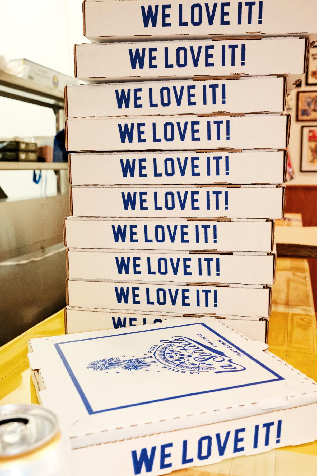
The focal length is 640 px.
(1) From the camera, how far is the white pizza box at x=190, y=59 (meters)? Return JSON.
Solution: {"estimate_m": 0.911}
(2) What's the biggest dimension of the white pizza box at x=190, y=59 (meters)? Return JSON.
Solution: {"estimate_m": 0.330}
